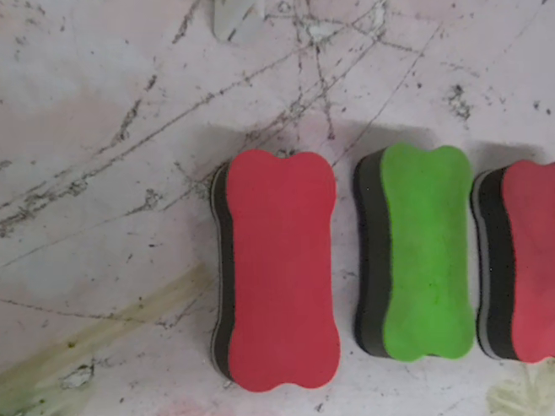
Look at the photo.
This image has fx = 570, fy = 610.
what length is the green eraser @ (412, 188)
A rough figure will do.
3 inches.

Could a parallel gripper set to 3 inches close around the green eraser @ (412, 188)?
Yep.

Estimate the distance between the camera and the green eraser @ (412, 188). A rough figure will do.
8 inches.

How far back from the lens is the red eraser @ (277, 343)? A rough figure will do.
7 inches.

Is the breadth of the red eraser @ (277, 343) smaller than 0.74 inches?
Nope.

